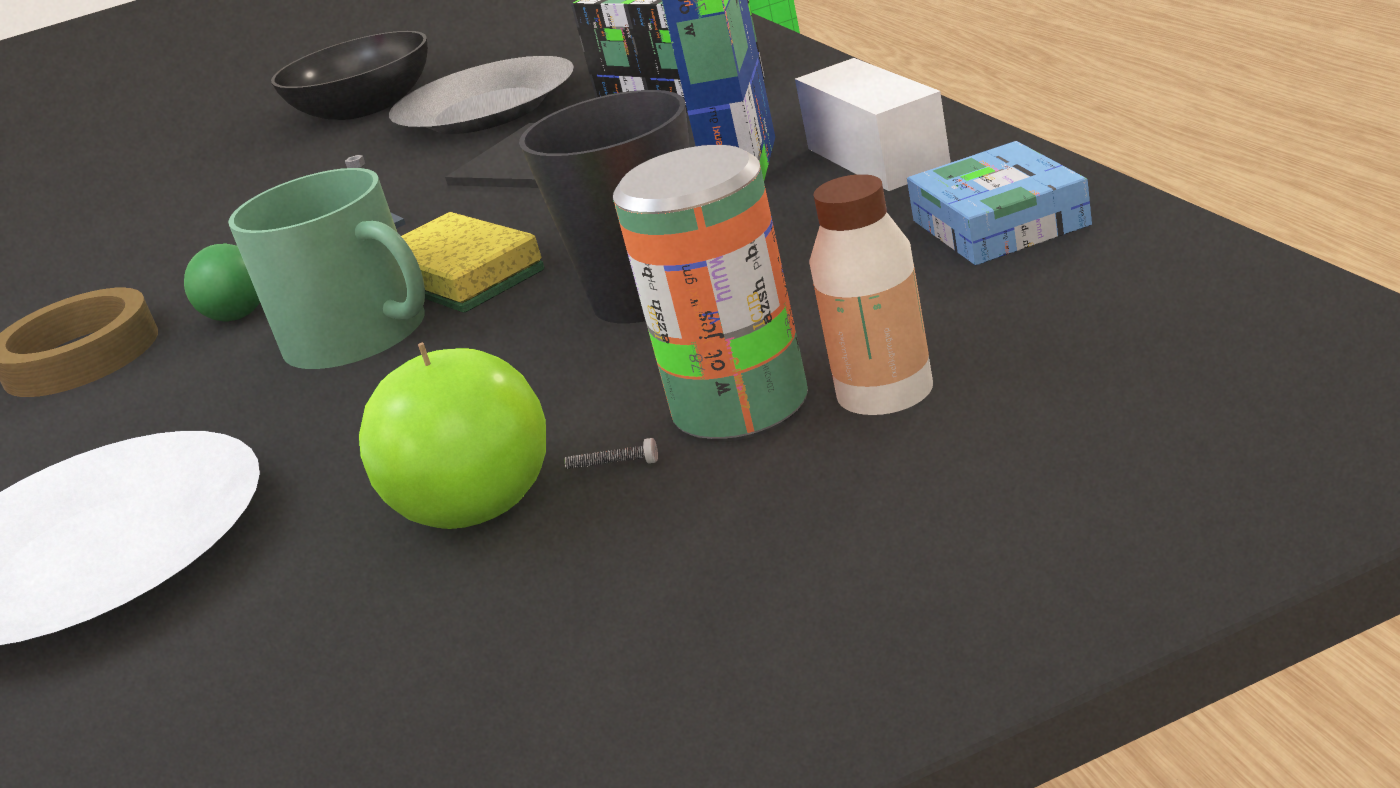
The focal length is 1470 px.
Measured from the camera, the farther of the bottle at pixel <868, 299> and the box at pixel <999, 202> is the box.
The point at <325, 327> appears at a camera distance of 83.1 centimeters.
Of the can at pixel <712, 291> and the block at pixel <873, 121>, the one sitting further away is the block.
The point at <744, 599> appears at a camera distance of 56.9 centimeters.
The depth of the point at <958, 171> is 81.8 centimeters.
Given the point at <452, 107> and the point at <403, 372>, the farther one from the lens is the point at <452, 107>.
